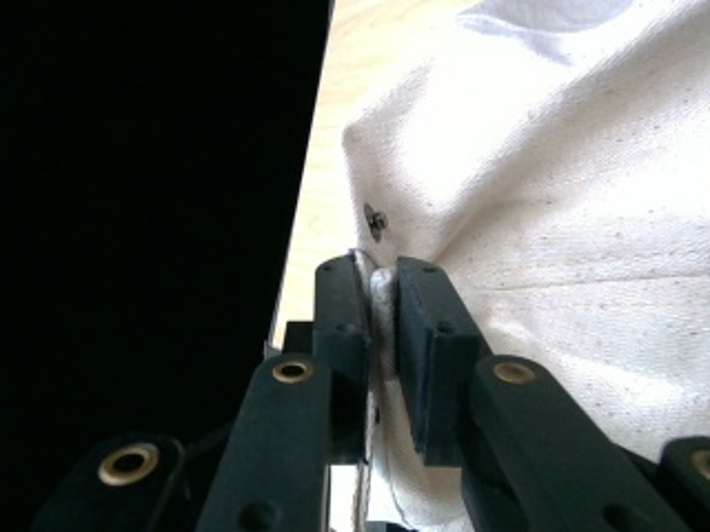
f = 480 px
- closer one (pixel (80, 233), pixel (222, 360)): pixel (80, 233)
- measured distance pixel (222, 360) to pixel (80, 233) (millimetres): 487
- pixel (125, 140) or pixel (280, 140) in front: pixel (125, 140)
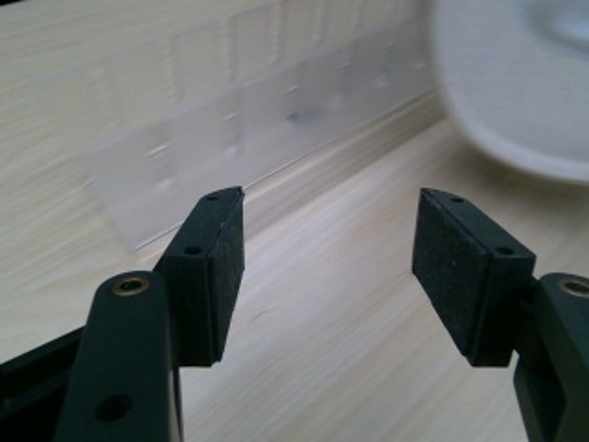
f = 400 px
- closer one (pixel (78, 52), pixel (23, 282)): pixel (23, 282)
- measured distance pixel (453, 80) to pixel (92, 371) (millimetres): 213
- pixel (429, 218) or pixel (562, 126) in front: pixel (429, 218)
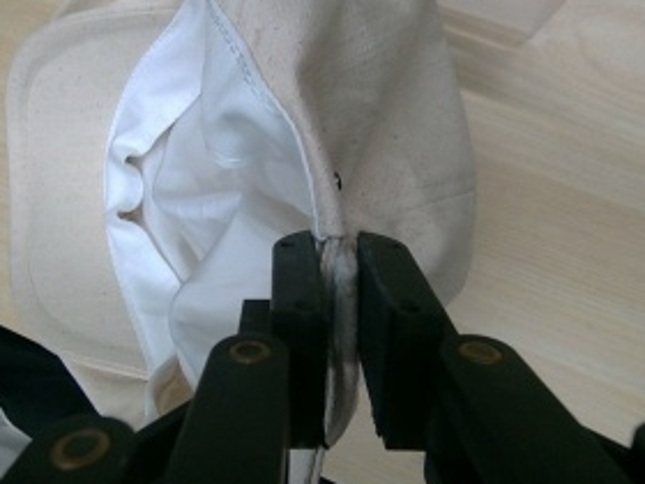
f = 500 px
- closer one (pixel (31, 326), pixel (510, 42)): pixel (510, 42)
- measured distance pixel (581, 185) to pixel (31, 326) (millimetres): 297
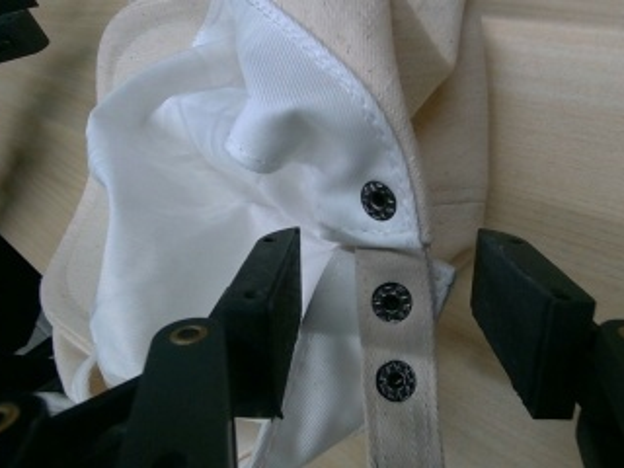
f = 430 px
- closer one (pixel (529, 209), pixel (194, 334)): pixel (194, 334)
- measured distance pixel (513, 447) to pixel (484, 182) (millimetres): 86
